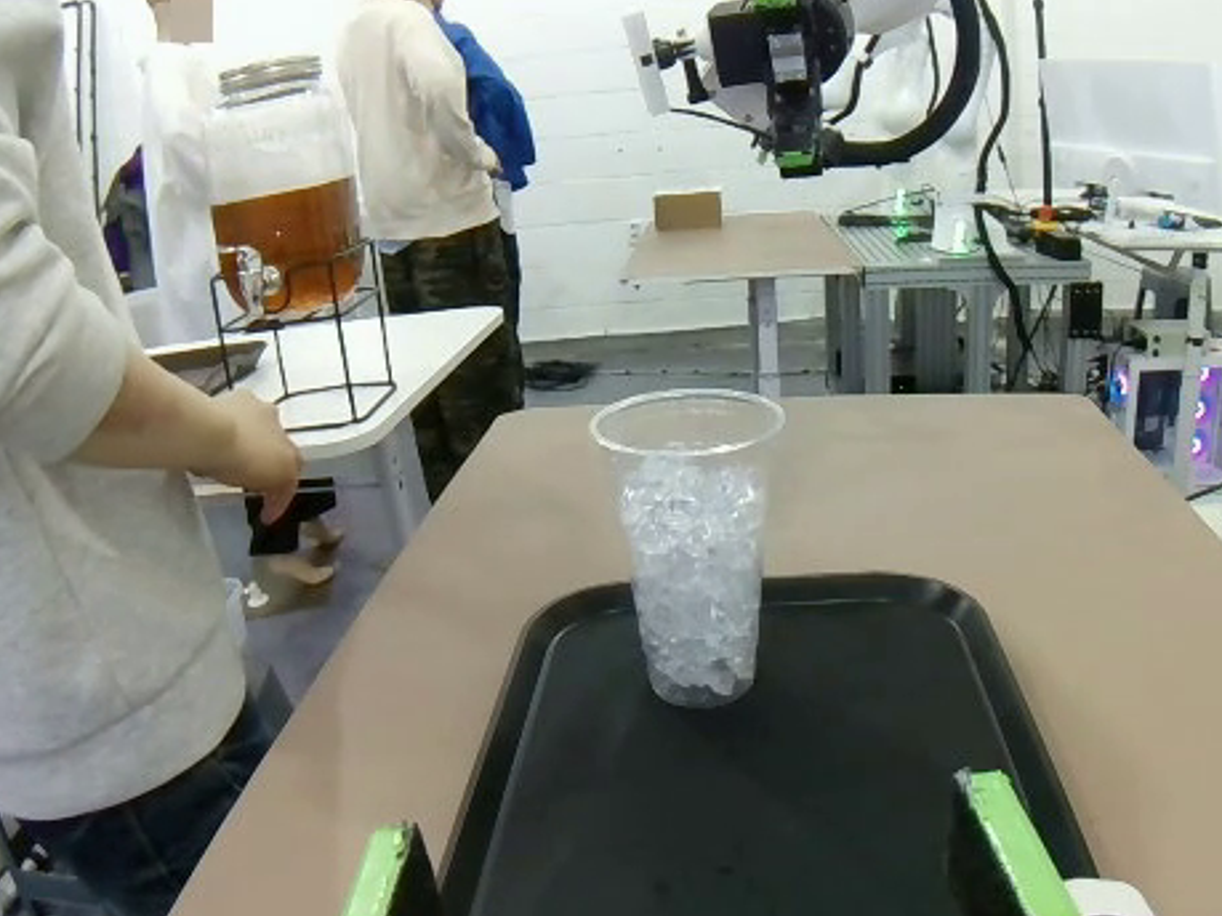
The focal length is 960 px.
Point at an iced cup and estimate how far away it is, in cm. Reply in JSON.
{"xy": [688, 451], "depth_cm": 41.9}
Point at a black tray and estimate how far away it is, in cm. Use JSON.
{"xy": [701, 898], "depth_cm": 37.6}
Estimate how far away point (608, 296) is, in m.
4.25
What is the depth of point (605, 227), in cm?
408.5
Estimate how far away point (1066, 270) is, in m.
2.31
